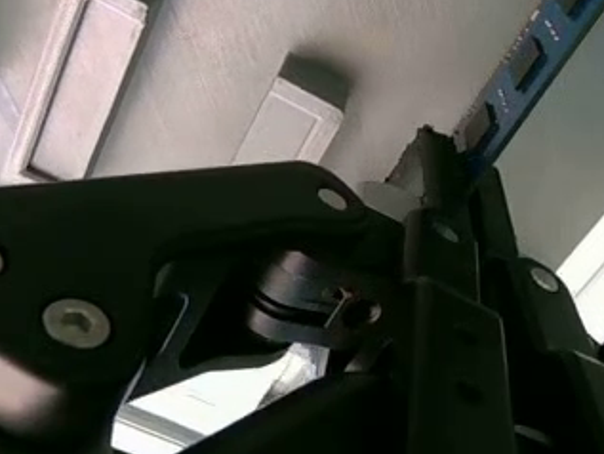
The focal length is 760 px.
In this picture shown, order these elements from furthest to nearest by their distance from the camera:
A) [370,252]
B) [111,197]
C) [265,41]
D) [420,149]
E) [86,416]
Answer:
[265,41], [420,149], [370,252], [111,197], [86,416]

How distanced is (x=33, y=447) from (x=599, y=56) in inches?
5.65

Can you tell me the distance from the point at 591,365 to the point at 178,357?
0.186 ft

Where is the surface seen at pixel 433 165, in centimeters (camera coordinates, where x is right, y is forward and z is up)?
(2.6, 14.9, 1.2)

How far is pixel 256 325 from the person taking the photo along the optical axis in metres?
0.114

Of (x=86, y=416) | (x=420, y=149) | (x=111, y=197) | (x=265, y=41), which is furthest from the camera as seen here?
(x=265, y=41)

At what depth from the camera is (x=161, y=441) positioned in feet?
0.850

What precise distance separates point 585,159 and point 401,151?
0.150 feet

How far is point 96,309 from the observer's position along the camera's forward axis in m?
0.081

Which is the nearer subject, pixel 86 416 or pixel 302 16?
pixel 86 416

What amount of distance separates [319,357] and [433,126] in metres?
0.084

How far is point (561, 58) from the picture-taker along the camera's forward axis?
13.5cm

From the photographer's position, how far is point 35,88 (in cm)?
17.7

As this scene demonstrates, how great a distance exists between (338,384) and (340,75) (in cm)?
10.4

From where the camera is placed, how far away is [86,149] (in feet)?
0.615

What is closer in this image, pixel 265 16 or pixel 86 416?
pixel 86 416

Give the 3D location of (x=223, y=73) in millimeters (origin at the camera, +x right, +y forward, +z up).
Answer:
(-18, 181, 36)

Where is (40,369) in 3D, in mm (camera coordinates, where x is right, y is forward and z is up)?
(-24, 72, -13)

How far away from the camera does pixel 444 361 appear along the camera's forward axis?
0.088 m

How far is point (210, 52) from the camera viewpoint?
0.586ft

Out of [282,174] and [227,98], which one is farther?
[227,98]

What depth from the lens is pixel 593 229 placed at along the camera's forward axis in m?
0.198
